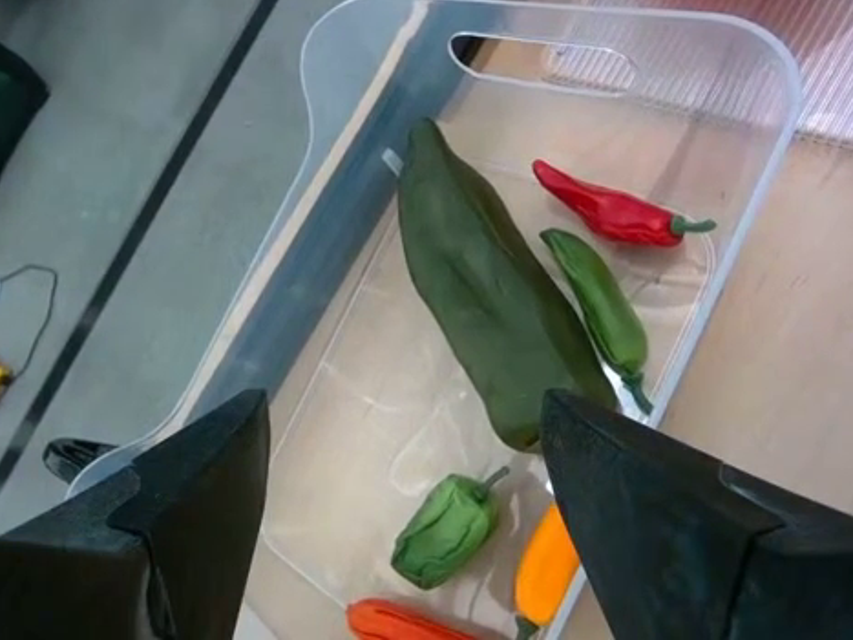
If horizontal pixel positions are counted from the image's left edge, is the red chilli's value larger or smaller than the gripper's?
larger
To centre the red chilli in the shot, which way should the camera pan, left or right?
right
